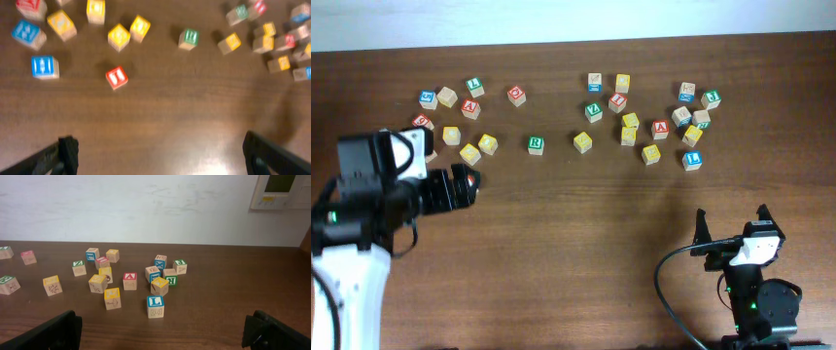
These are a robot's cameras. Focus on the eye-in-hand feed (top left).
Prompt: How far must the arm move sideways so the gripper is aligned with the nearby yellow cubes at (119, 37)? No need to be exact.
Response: left by 7 centimetres

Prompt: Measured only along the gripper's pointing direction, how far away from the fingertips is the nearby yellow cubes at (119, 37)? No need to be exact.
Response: 23 centimetres

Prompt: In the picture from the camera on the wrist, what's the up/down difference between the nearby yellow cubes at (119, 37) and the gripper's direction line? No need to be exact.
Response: up by 3 centimetres

